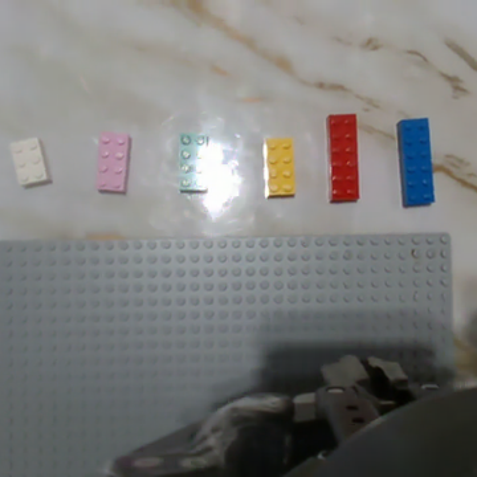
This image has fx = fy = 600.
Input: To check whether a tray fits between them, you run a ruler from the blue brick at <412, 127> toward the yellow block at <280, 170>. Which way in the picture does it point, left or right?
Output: left
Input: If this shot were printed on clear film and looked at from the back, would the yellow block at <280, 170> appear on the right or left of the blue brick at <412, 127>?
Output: right
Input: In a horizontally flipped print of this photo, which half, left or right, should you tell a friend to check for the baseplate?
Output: right
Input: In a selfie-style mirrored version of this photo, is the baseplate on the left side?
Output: no
